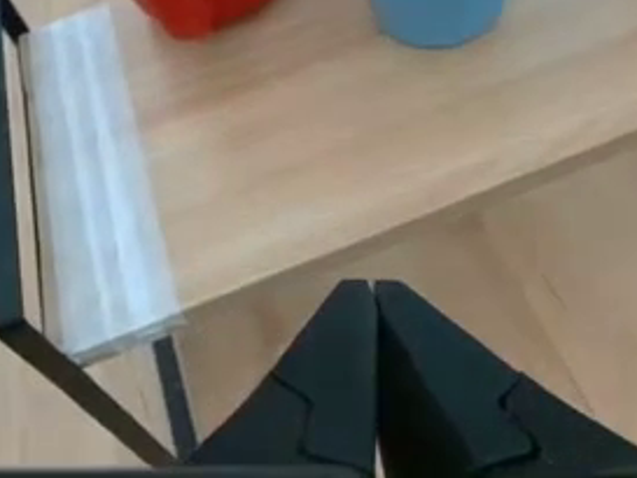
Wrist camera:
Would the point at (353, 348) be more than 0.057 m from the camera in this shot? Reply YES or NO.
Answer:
YES
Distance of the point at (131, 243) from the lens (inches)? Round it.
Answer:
11 in
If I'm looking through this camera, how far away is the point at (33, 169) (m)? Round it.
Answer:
0.32 m
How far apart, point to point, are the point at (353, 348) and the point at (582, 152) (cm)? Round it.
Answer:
21 cm
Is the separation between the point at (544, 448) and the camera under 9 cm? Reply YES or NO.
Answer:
YES
